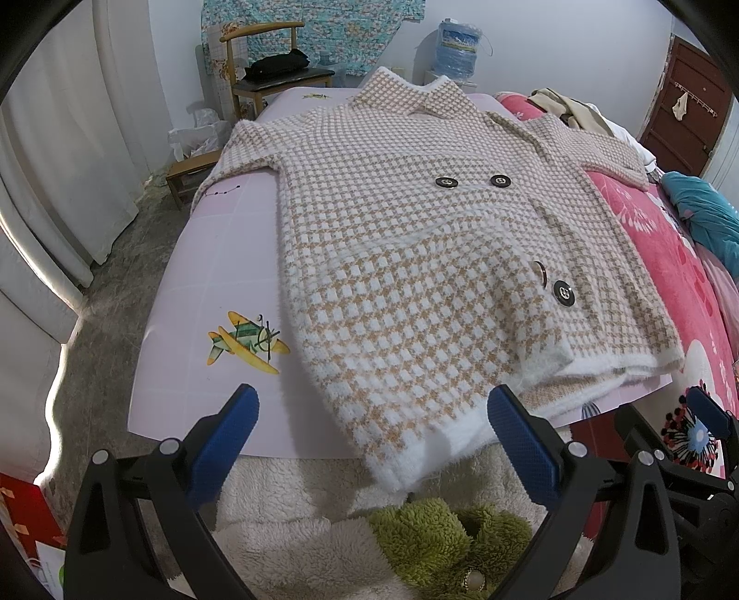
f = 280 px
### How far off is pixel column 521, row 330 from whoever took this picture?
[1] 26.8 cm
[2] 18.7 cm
2

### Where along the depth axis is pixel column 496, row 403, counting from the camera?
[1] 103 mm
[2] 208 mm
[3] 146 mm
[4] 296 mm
1

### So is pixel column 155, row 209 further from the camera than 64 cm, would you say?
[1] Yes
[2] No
1

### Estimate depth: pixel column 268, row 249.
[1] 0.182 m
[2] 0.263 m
2

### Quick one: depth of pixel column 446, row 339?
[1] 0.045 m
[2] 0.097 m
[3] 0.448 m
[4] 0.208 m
4

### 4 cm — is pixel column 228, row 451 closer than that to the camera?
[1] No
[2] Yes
1

